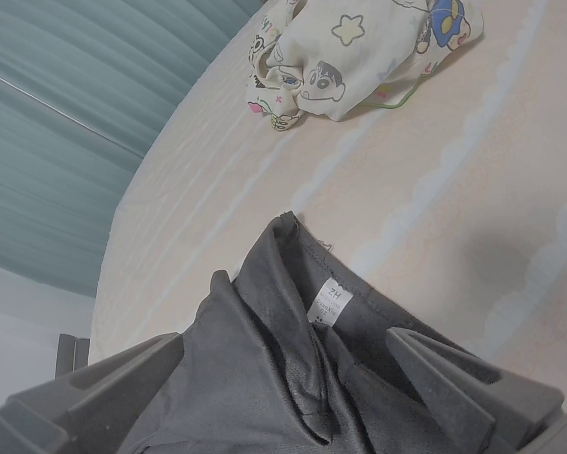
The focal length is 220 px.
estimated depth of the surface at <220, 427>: 12.2 cm
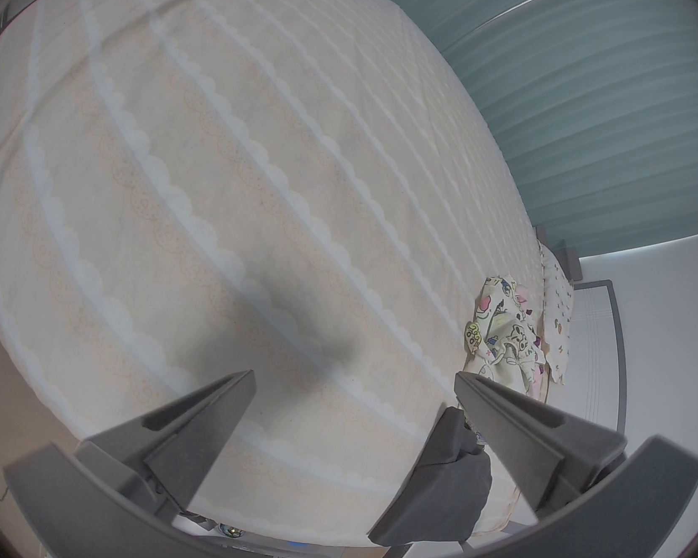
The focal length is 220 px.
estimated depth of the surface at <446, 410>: 25.5 cm
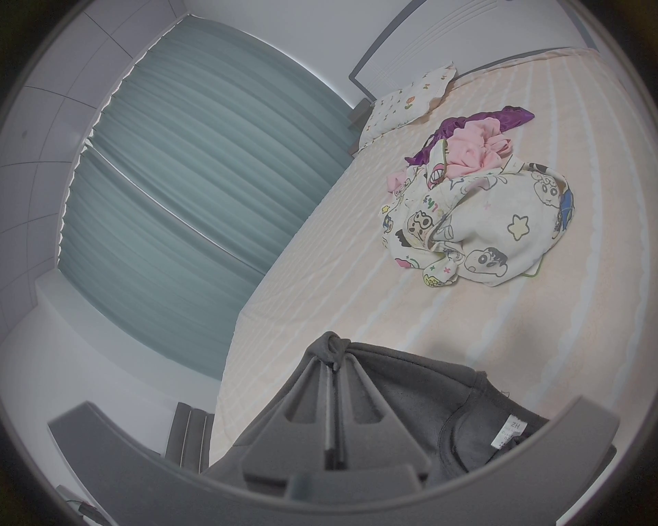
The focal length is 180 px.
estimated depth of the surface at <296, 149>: 131.5 cm
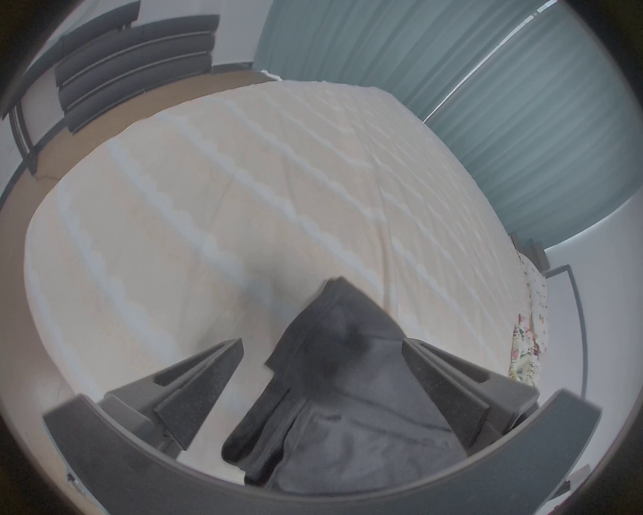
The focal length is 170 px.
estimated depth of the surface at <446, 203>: 34.7 cm
